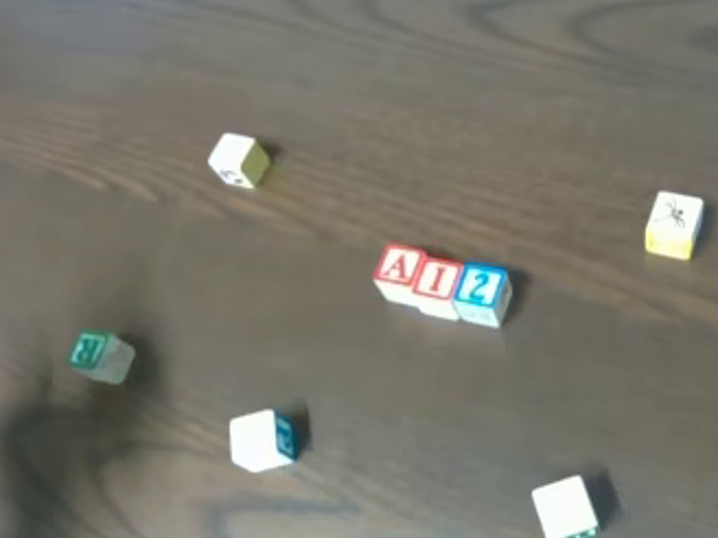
After a horizontal flip of the picture, would the cube near x=484, y=285 sit further to the right or left than the block near x=675, y=219? Format: JSON

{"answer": "right"}

If the cube near x=484, y=285 were nudged slightly to the right in the image, would the gap between it and the block near x=675, y=219 in the photo shrink? Format: JSON

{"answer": "yes"}

